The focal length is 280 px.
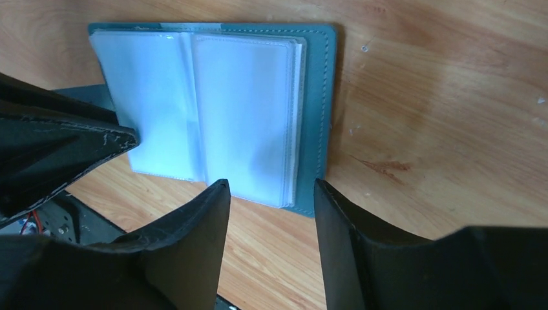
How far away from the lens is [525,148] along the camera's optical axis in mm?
113

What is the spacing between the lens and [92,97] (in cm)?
19.1

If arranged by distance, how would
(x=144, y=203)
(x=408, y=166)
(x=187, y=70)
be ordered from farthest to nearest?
1. (x=144, y=203)
2. (x=187, y=70)
3. (x=408, y=166)

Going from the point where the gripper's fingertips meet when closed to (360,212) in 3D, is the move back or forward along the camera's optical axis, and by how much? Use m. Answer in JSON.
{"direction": "back", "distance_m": 0.054}

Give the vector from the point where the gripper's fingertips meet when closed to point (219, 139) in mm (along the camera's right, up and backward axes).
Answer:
(-25, 26, -16)

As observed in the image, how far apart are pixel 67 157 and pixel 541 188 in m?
0.242

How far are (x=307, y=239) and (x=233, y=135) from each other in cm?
8.6

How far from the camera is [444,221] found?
5.55 inches

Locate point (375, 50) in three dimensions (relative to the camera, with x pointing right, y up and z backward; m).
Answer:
(0.045, 0.045, -0.121)

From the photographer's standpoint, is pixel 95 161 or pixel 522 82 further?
pixel 95 161

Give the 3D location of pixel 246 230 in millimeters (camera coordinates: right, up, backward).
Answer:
(-19, -58, -209)

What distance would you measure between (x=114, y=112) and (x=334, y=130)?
14.7 cm

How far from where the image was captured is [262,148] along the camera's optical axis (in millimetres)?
155

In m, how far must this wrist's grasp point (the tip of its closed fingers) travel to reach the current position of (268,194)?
0.019

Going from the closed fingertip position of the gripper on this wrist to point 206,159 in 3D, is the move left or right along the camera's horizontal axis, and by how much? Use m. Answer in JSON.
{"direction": "left", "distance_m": 0.035}

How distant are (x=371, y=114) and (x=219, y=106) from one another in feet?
0.264

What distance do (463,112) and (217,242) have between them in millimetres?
118

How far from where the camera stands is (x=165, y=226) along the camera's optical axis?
0.084 meters

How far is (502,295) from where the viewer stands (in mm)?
31

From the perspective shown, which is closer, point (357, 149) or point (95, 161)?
point (357, 149)

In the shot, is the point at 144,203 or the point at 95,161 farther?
the point at 144,203

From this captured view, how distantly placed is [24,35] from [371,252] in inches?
11.53

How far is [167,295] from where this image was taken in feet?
0.210

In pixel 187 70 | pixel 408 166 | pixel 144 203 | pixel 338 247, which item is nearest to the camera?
pixel 338 247

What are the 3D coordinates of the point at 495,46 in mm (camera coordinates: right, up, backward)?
(84, 40, -103)

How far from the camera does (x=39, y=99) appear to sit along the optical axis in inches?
6.22

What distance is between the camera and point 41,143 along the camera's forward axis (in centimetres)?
15.2
